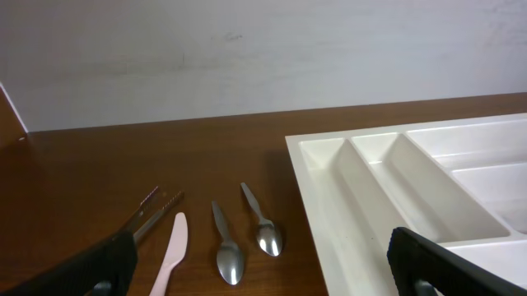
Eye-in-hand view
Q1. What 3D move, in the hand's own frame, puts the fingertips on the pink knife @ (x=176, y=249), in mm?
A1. 99 left, 164 down, 150 forward

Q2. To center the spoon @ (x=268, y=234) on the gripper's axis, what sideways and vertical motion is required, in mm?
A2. 4 right, 145 down

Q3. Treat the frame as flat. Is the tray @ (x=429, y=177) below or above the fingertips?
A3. above

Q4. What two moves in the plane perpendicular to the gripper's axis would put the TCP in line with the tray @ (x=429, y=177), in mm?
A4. 208 right, 107 down

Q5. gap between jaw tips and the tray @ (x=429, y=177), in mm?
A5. 317

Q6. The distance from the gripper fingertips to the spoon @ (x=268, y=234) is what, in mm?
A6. 212

